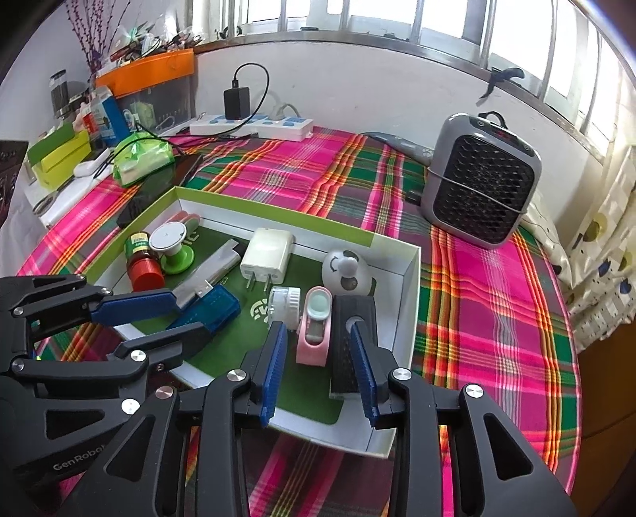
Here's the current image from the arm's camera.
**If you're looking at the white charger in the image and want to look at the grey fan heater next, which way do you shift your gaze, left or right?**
Right.

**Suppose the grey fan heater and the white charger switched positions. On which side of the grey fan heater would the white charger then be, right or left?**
Right.

